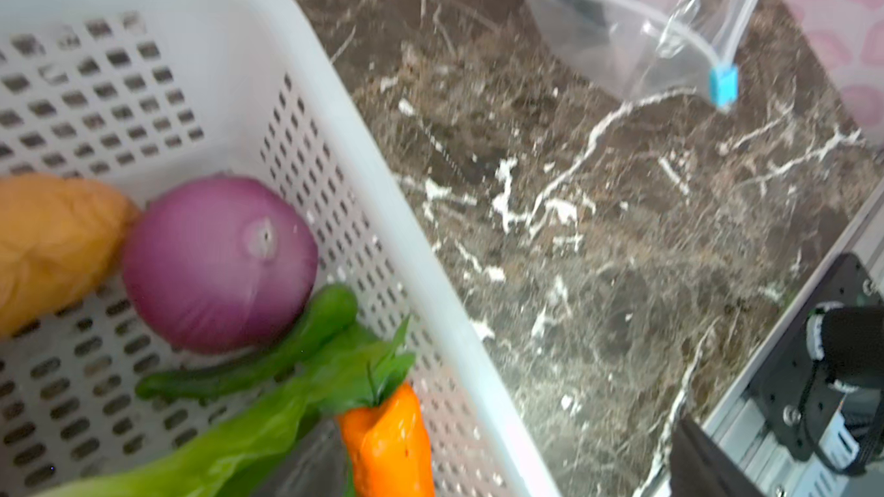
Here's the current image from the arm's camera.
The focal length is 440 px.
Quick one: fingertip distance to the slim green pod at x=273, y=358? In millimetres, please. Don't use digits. one hundred fifty-one millimetres
